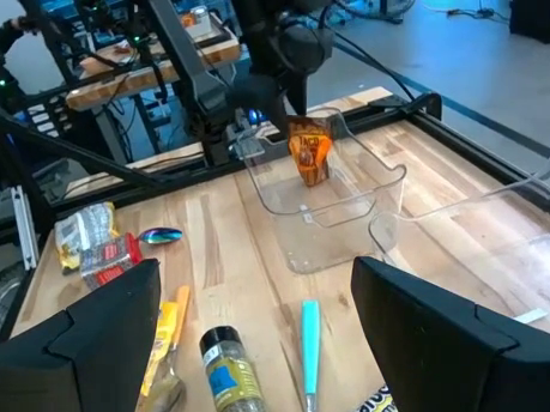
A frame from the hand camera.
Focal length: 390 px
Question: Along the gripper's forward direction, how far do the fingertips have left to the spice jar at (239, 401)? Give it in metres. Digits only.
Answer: 0.166

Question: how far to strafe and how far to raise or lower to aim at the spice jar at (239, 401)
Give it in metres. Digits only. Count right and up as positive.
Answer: (-0.001, -0.218)

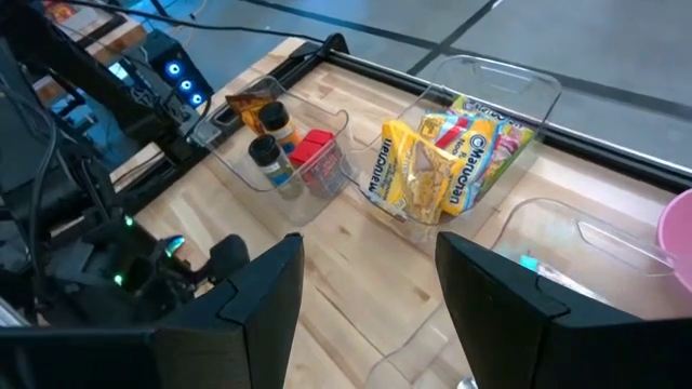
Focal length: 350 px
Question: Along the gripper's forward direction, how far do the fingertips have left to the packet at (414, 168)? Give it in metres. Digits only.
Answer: 0.302

